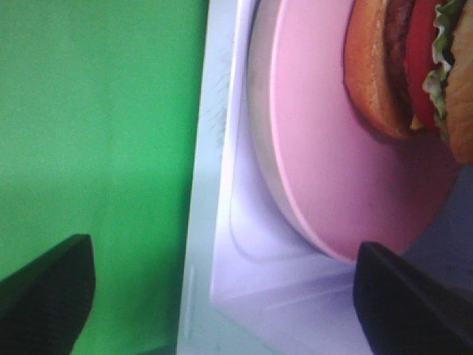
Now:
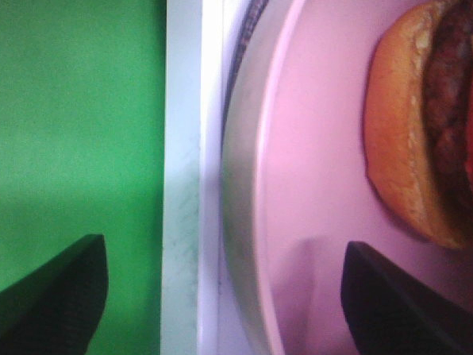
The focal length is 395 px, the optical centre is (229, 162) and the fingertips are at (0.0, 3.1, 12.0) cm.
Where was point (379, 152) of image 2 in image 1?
[353, 61]
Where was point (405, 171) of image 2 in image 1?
[368, 73]
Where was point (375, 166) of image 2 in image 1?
[349, 72]
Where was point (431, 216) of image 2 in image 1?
[382, 106]
